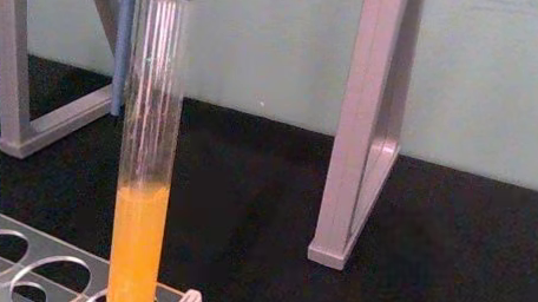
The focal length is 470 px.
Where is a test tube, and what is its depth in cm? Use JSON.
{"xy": [155, 87], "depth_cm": 13.8}
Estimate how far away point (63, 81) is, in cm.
51.3
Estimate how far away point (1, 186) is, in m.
0.352
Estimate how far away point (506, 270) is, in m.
0.324
